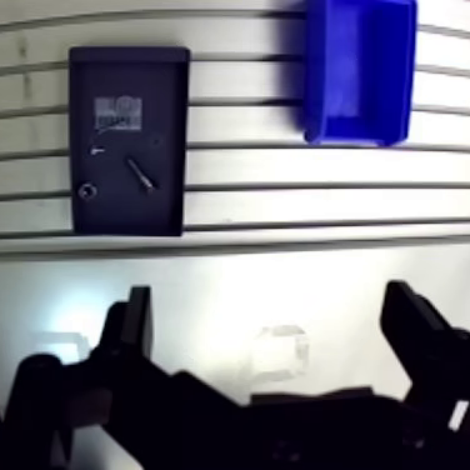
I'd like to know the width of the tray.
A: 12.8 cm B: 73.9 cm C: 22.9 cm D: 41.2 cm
A
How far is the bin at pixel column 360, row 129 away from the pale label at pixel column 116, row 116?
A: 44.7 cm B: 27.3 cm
B
